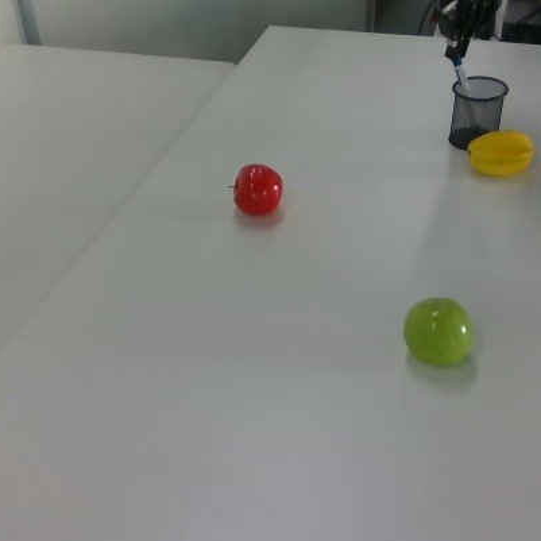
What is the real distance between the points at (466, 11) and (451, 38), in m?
0.047
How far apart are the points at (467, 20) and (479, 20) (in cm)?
3.3
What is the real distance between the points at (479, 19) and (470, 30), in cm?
2.9
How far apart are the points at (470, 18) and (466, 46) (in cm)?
6.5
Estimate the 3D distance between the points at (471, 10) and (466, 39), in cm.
7.3
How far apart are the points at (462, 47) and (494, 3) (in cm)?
8.5
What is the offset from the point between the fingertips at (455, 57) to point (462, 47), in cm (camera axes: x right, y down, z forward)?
0.9, -1.4, -0.8
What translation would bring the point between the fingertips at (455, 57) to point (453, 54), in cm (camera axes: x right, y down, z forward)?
-0.7, 0.0, -1.8
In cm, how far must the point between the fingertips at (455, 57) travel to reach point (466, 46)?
2.5
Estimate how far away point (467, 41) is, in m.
1.373
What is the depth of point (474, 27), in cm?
135.4
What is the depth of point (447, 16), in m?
1.301
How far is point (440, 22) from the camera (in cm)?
132.5
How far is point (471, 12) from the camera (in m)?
1.312
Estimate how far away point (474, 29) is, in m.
1.357
